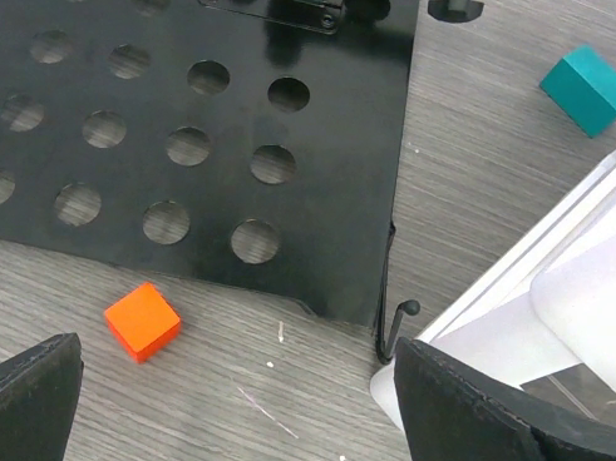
Which side, right or left, should the arm veer to avoid clipping the orange cube seen at (141, 317)? Return JSON. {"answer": "right"}
Picture this frame reflected across its horizontal center line. On which side of the teal cube seen at (584, 84), left or right, does the orange cube seen at (141, 317) land? Return JSON. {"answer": "left"}
Left or right: which direction should I push the teal cube seen at (584, 84) to close its gap with the photo's centre line? Return JSON. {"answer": "left"}
